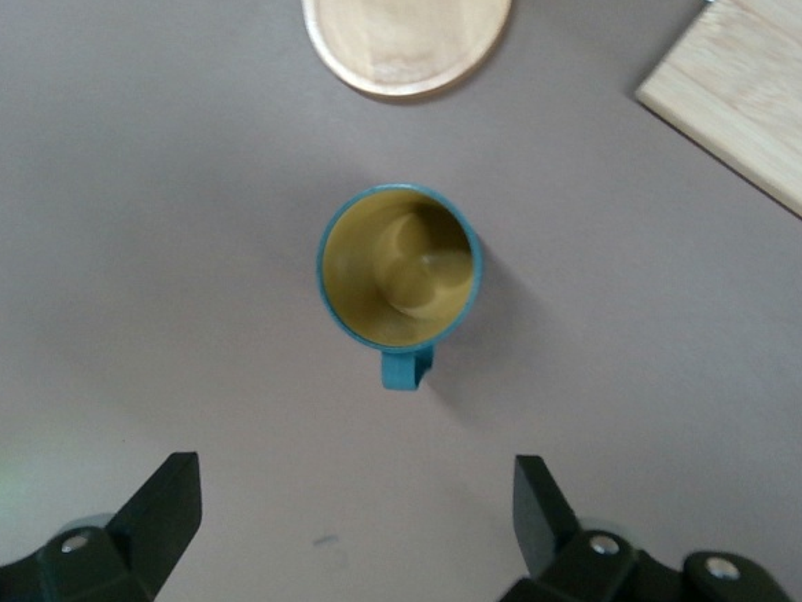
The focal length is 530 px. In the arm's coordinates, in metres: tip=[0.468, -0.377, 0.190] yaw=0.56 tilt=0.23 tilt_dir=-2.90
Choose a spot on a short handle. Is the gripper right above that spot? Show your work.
Short handle: at (407, 367)
Spot straight below the gripper: (439, 371)
Gap right in the image ≈ -0.005 m
Gap up in the image ≈ 0.017 m
Image right, in the arm's axes = (cos(yaw), sin(yaw)) = (cos(0.56), sin(0.56)) = (0.847, 0.531)
Image up, in the arm's axes = (-sin(yaw), cos(yaw)) = (-0.531, 0.847)
Move = gap right * image right + gap up * image up = -0.005 * (0.847, 0.531) + 0.017 * (-0.531, 0.847) = (-0.013, 0.012) m
Target = tip + move = (0.468, -0.377) + (-0.013, 0.012) = (0.455, -0.365) m
Length of the move = sqrt((-0.013)^2 + 0.012^2) = 0.018 m
Lined up (within 0.02 m)? 0.018 < 0.02, so yes
